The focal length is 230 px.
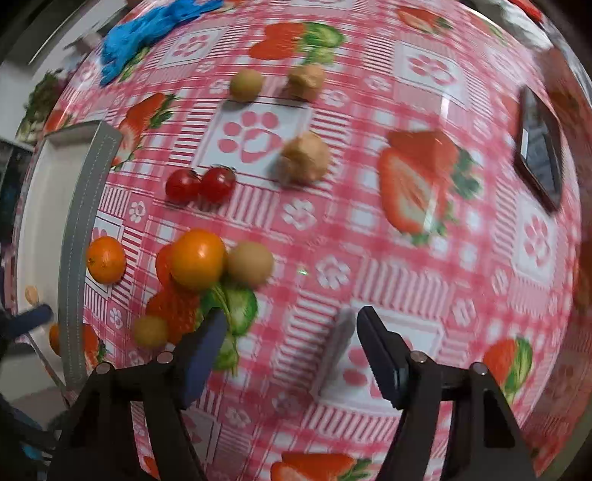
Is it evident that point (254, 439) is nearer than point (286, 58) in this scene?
Yes

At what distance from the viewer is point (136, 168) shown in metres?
0.147

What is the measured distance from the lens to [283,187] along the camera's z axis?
0.131 metres

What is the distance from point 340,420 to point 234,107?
0.727 ft

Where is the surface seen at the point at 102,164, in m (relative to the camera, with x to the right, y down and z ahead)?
(-0.178, -0.073, 0.150)

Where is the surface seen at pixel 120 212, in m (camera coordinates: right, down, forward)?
(-0.138, -0.024, 0.144)

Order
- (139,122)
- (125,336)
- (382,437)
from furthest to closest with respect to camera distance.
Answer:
(139,122)
(125,336)
(382,437)

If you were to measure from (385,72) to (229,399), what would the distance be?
0.847ft

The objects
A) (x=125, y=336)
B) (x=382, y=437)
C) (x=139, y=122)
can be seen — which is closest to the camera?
(x=382, y=437)

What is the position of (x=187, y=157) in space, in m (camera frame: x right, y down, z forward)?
(-0.075, -0.058, 0.141)

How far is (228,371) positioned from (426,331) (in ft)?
0.401

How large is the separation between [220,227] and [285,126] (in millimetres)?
76

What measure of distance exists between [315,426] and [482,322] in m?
0.128

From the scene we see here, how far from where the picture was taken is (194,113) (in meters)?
0.146

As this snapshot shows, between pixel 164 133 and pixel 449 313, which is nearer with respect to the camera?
pixel 449 313

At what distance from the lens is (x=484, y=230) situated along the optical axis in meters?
0.114

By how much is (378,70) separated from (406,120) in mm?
52

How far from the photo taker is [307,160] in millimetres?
119

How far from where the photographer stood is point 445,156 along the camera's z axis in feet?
0.402

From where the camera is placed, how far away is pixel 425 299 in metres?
0.115

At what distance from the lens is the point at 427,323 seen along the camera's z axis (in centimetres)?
11.3

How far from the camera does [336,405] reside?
0.112m

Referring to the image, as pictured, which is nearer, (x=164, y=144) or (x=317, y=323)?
(x=317, y=323)
